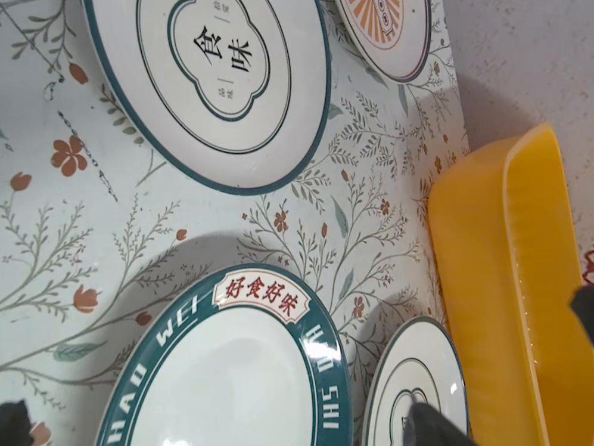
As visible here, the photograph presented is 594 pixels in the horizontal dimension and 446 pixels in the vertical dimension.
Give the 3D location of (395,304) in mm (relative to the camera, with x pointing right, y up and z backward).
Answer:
(82, -66, -382)

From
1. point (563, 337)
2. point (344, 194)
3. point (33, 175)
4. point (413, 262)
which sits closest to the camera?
point (33, 175)

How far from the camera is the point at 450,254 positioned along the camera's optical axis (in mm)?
424

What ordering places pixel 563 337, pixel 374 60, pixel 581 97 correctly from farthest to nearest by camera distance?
pixel 563 337, pixel 581 97, pixel 374 60

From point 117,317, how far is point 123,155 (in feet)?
0.239

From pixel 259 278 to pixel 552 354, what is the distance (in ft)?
1.771

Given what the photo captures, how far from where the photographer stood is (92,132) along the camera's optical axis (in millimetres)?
170

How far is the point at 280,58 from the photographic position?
0.276 metres

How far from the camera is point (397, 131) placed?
0.407m

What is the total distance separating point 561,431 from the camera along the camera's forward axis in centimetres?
56.5

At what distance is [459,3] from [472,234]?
1.110 ft

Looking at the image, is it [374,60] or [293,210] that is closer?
[293,210]

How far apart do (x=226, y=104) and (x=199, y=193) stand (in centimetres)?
5.6

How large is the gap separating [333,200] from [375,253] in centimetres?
6.9

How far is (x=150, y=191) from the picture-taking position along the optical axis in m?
0.193

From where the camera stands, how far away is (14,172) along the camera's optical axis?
0.143 meters

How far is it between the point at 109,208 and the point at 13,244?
0.044 meters

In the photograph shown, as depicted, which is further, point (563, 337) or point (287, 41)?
point (563, 337)

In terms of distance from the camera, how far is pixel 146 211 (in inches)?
7.51

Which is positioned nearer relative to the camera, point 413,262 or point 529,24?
point 413,262

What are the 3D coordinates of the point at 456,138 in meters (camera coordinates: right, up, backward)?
(0.181, 0.097, -0.516)

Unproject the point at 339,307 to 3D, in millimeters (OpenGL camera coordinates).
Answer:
(28, -58, -316)

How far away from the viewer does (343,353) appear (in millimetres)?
283
